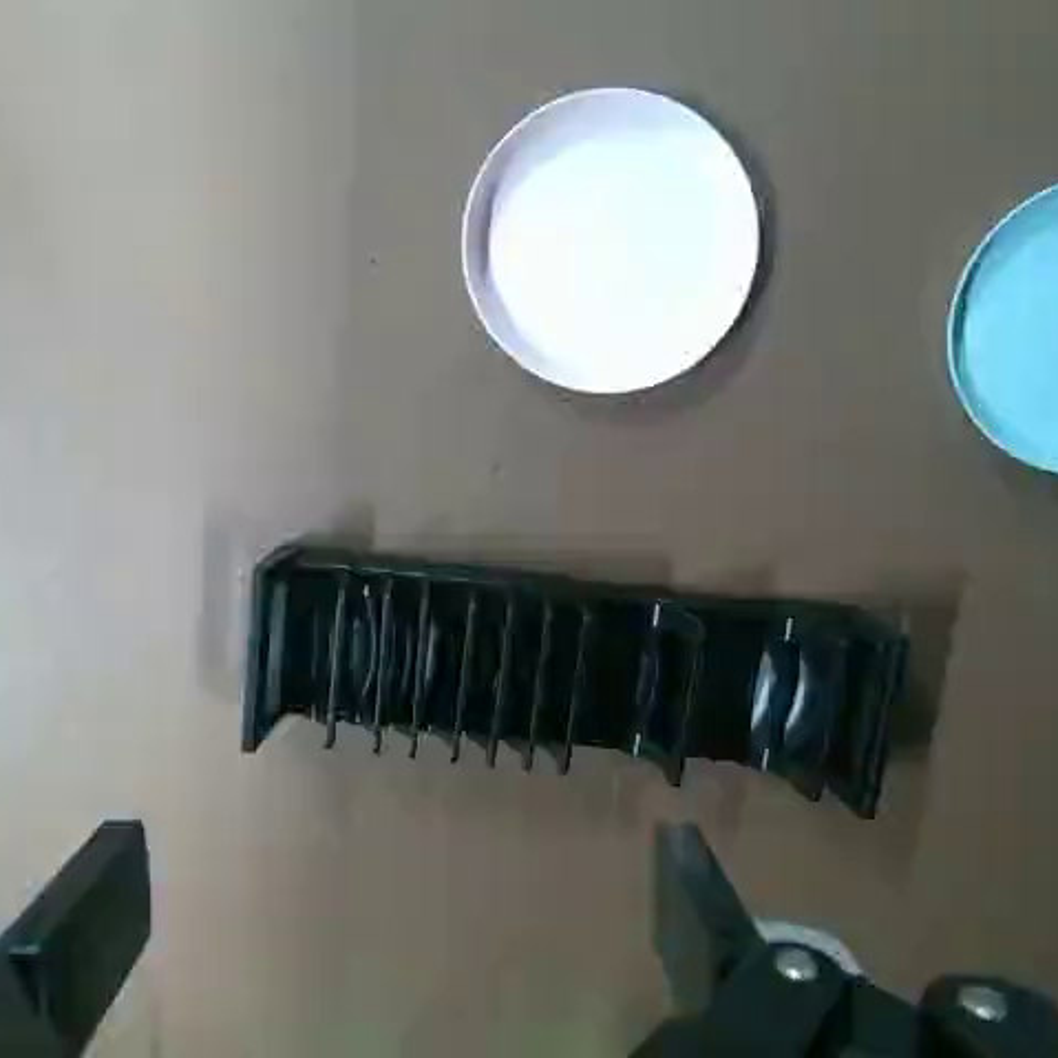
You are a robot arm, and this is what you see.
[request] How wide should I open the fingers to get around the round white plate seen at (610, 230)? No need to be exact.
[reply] 188 mm
